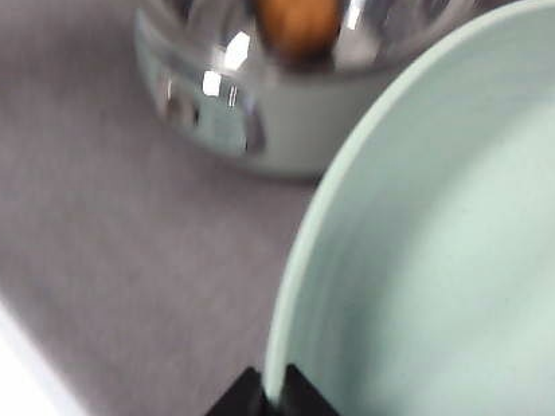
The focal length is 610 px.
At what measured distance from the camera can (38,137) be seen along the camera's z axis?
0.502 meters

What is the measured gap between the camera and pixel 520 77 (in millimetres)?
156

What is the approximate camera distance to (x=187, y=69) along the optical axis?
388 mm

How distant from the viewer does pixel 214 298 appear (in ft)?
1.426

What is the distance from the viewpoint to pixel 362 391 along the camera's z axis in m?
0.150

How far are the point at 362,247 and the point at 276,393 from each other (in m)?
0.047

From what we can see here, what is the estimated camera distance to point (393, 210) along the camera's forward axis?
15.1cm

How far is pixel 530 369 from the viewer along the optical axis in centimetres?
17.2

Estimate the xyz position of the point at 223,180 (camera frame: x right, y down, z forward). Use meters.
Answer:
(-0.043, -0.022, 0.481)

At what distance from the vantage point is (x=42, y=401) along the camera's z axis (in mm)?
403

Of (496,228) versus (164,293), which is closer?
(496,228)

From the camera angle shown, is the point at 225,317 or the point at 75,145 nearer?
the point at 225,317

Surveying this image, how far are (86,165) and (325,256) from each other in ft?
1.289

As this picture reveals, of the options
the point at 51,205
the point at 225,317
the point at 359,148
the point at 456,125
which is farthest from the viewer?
the point at 51,205

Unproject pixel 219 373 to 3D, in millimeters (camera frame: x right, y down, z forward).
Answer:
(-39, 113, 409)

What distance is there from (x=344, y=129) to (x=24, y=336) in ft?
0.870

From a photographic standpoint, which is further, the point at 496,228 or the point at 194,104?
the point at 194,104

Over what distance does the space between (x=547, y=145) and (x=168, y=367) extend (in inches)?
12.28

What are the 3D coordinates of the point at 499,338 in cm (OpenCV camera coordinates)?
(6.2, 3.7, 17.0)

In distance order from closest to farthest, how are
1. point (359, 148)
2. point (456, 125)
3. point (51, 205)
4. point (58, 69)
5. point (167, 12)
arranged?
point (359, 148), point (456, 125), point (167, 12), point (51, 205), point (58, 69)

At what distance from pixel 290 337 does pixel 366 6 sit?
0.439 m

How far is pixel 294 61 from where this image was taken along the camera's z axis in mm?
464
